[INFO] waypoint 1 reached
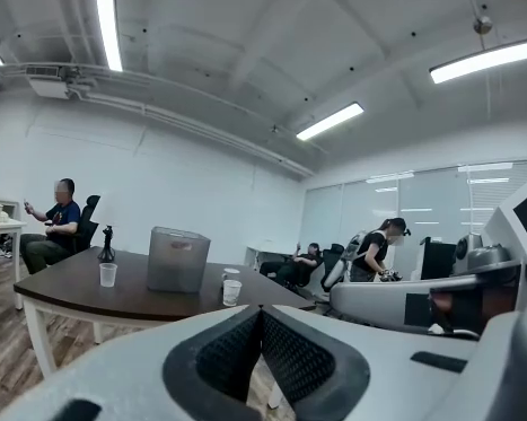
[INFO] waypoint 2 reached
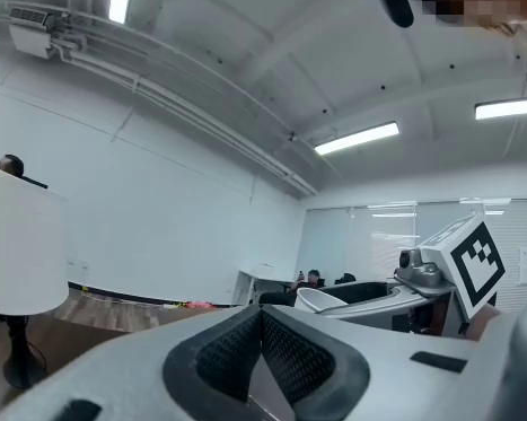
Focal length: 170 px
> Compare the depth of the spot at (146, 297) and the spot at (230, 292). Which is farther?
The spot at (230, 292)
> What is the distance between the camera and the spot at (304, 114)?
3.03 m
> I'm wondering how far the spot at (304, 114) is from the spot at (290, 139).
1.06 m
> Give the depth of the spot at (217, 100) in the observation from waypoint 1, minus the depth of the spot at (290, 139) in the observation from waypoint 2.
0.57 m
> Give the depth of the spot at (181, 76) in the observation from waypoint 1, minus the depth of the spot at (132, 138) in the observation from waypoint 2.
0.64 m
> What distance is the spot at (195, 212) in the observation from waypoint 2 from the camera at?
2.57 m
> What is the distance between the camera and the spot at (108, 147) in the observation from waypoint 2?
1.79 m
